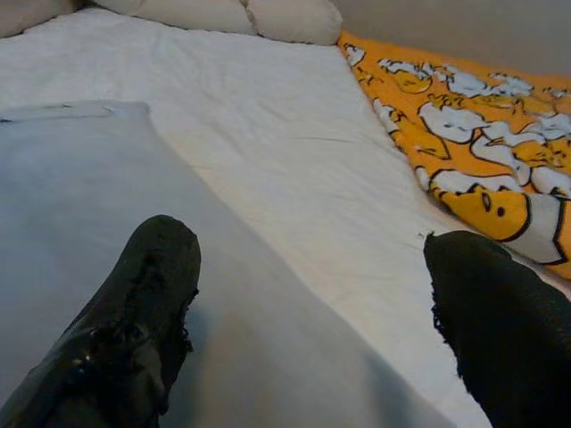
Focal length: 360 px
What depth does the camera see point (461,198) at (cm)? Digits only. 45.0
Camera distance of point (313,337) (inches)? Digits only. 5.9
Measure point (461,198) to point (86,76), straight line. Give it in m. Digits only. 0.619
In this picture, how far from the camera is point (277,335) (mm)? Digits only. 142
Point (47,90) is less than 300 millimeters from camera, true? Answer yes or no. no
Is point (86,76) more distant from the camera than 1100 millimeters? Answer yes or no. no
